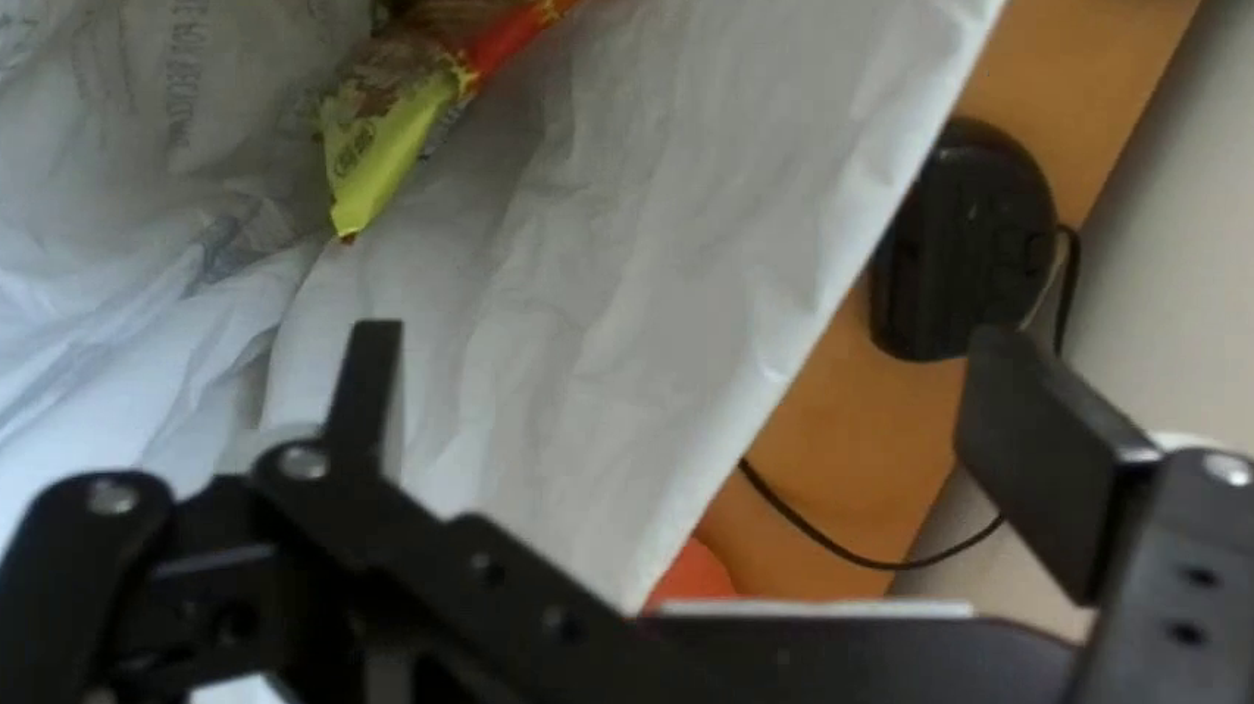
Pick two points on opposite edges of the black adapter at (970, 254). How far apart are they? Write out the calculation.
Real span ~ 9.7 cm
Endpoints: (911, 362), (1028, 150)
Span in pixels = sqrt((1028 - 911)**2 + (362 - 150)**2) = 242 px
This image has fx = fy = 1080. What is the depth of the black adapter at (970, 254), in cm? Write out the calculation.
Distance from the camera = focal length * real span / span in pixels = 1080 * 9.7 / 242 = 43.3 cm
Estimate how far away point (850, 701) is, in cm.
8.6
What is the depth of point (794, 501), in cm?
51.5
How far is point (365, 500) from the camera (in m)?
0.11
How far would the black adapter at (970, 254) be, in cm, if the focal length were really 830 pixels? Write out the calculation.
Distance from the camera = focal length * real span / span in pixels = 830 * 9.7 / 242 = 33.3 cm
